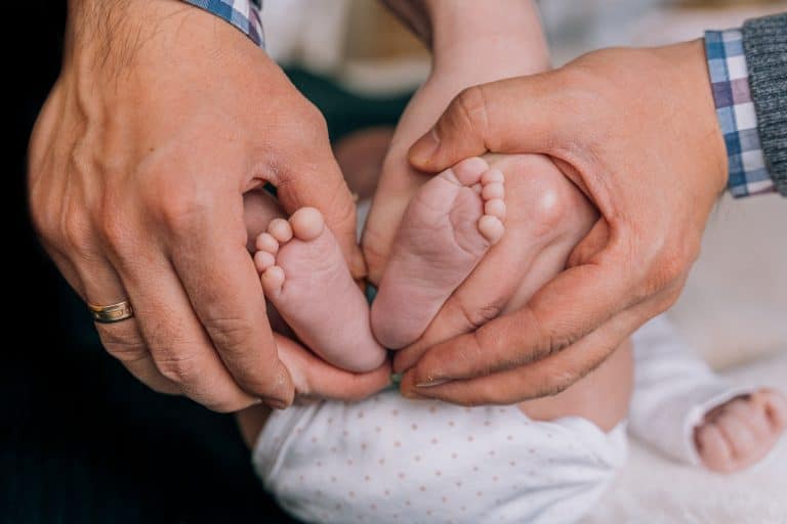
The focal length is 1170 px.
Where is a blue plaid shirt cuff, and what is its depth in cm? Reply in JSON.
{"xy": [736, 114], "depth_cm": 50.4}
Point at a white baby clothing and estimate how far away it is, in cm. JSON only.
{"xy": [432, 464], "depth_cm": 52.2}
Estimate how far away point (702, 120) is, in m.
0.501
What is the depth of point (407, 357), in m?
0.515
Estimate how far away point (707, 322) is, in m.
0.678
